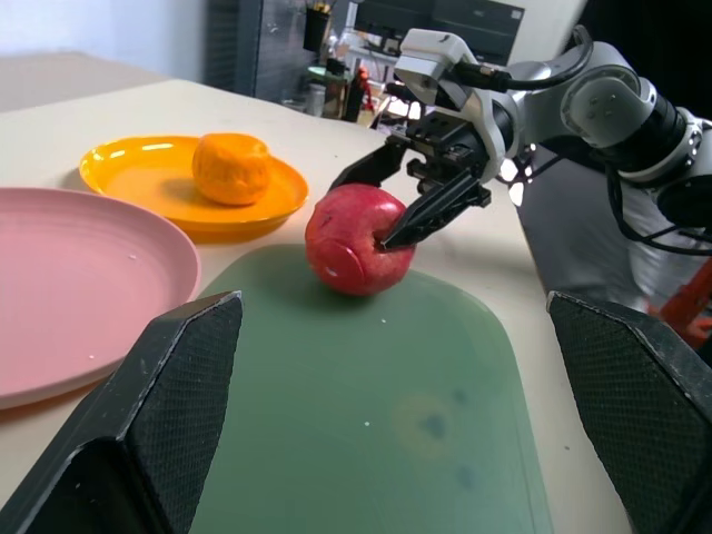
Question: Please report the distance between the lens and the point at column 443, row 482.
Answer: about 0.206 metres

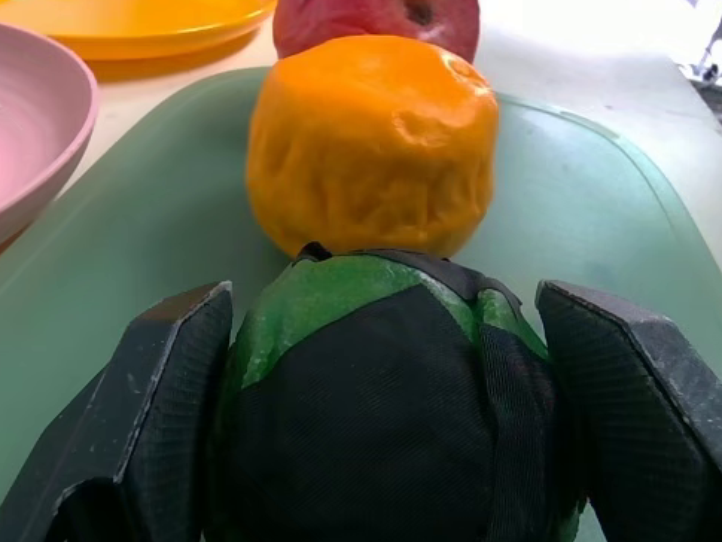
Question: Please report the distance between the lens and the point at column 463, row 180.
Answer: about 0.141 metres

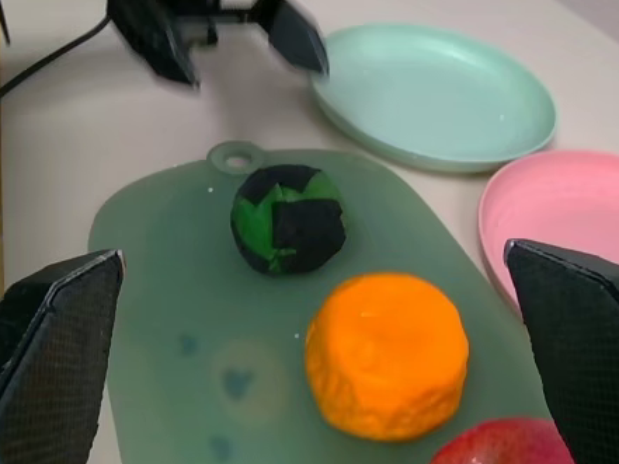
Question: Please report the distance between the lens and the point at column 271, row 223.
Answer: about 0.271 metres

